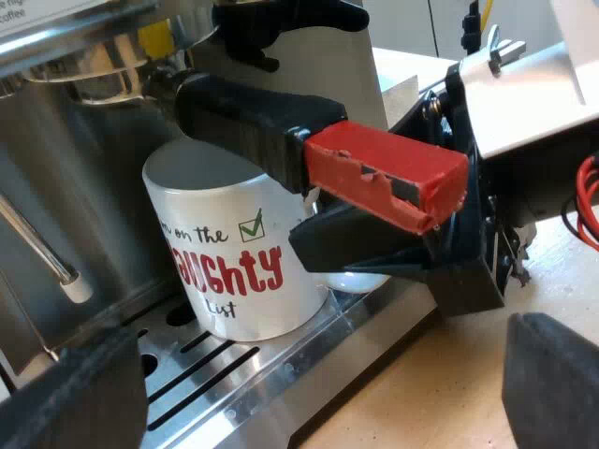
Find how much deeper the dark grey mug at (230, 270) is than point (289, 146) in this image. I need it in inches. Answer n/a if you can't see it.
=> n/a
Locate the espresso machine with one point. Answer n/a if you can't see it.
=> (84, 168)
Find a slotted drip tray and give the pixel. Answer n/a if you can't see it.
=> (281, 374)
